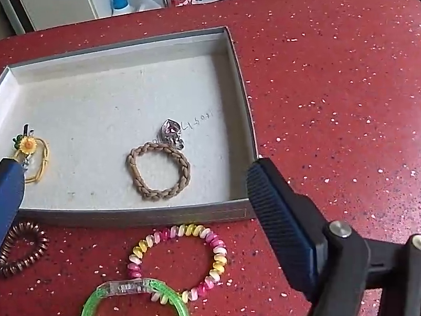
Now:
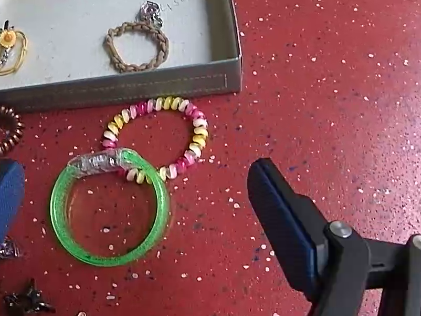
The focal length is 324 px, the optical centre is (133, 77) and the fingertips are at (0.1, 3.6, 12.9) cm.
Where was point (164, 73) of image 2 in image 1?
[186, 208]
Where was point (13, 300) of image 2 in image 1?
out of view
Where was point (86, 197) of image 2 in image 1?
[113, 313]
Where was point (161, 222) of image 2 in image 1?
out of view
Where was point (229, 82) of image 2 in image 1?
[248, 213]
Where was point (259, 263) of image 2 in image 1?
out of view
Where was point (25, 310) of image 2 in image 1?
out of view
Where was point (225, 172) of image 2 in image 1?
[241, 294]
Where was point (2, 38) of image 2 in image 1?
[23, 144]
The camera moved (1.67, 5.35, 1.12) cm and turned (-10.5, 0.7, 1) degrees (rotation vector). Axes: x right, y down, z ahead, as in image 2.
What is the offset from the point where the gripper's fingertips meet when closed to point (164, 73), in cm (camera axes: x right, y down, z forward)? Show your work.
Same point in image 1: (186, 208)
Lens distortion: too large to triangulate
Depth ≈ 21.1 cm
Right of the camera = (x − centre x) × depth / focal length = (164 − 133) × 21.1 / 324 = 2.0 cm
Down from the camera = (y − centre y) × depth / focal length = (73 − 77) × 21.1 / 324 = -0.3 cm
From the fingertips = (right, down, depth) − fingertips = (2.0, -0.3, 21.1) − (0.1, 3.6, 12.9) = (1.9, -3.9, 8.2) cm
Between the fingers? no
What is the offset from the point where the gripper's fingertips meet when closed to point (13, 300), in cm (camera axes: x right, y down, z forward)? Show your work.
Same point in image 1: out of view, so can't triangulate
Depth ≈ 14.9 cm
Right of the camera ≈ -7.1 cm
Down from the camera ≈ 13.3 cm
From the fingertips = (right, down, depth) − fingertips = (-7.1, 13.3, 14.9) − (0.1, 3.6, 12.9) = (-7.2, 9.7, 2.0) cm
Between the fingers? no
